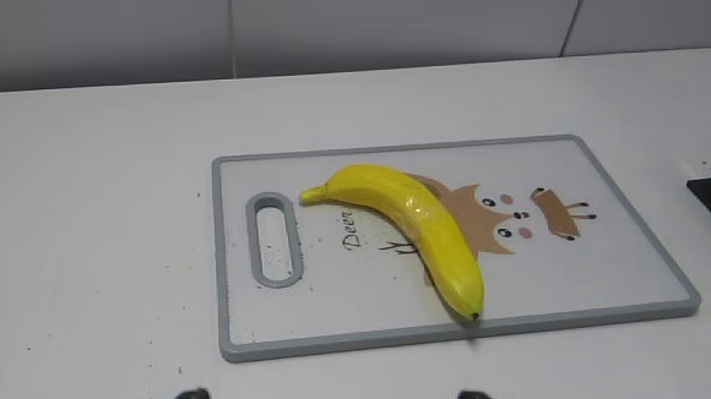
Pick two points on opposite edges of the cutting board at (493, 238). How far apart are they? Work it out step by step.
Actual size ≈ 35.4 cm
Endpoints: (215, 260), (647, 227)
Size in pixels = √((647 - 215)² + (260 - 227)²) = 433 px
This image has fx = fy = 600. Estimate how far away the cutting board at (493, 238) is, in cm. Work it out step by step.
Depth = focal length × actual size / size in pixels = 600 × 35.4 / 433 = 49.1 cm
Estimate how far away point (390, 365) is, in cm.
40.8
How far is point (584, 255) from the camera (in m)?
0.480
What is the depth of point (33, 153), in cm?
54.8
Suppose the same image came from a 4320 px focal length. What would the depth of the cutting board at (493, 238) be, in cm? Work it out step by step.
Depth = focal length × actual size / size in pixels = 4320 × 35.4 / 433 = 353.2 cm
